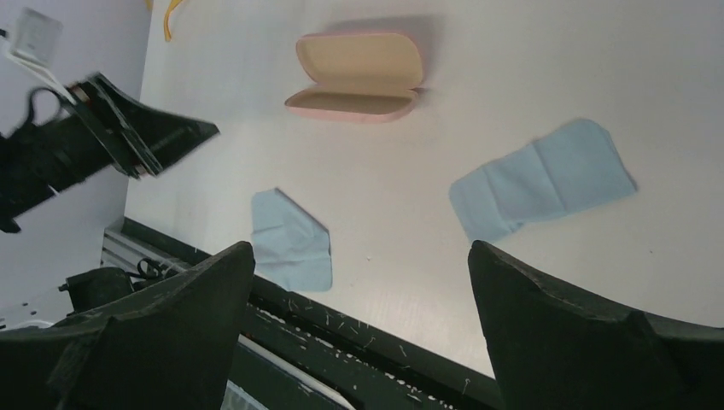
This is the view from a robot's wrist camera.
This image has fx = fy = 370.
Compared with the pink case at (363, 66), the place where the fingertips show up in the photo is lower.
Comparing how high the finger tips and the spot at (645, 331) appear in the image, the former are higher.
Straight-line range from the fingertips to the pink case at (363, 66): 0.302 m.
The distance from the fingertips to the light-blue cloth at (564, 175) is 0.224 m.
